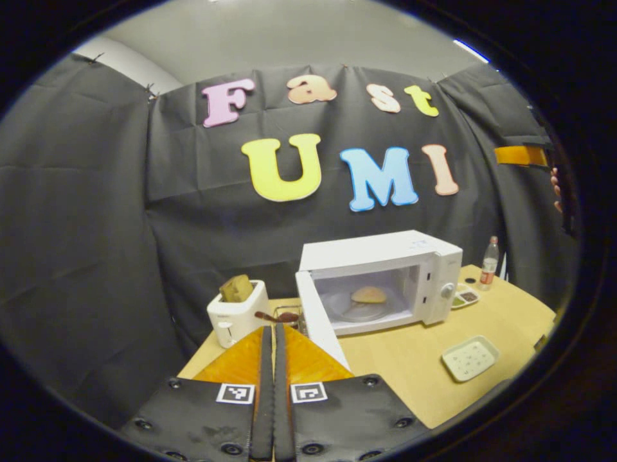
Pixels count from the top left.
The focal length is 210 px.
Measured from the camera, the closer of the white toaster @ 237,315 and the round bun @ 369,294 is the white toaster.
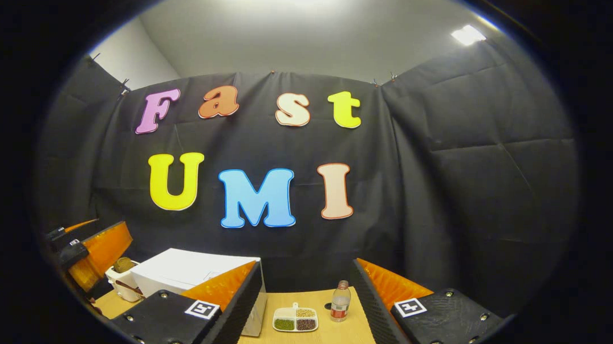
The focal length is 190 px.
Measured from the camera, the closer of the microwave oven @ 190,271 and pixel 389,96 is the microwave oven @ 190,271.
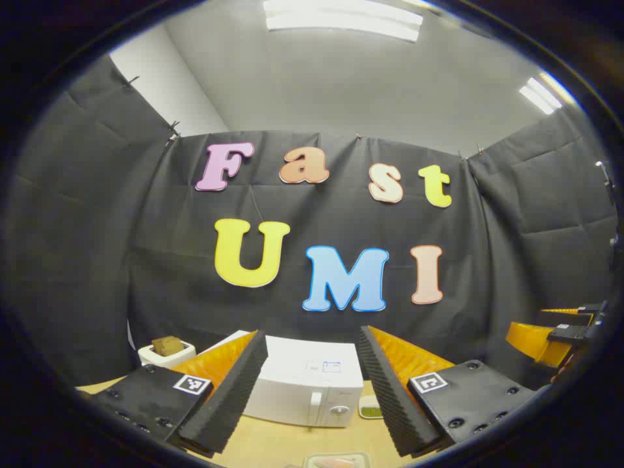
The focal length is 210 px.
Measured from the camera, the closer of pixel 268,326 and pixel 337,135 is pixel 268,326.
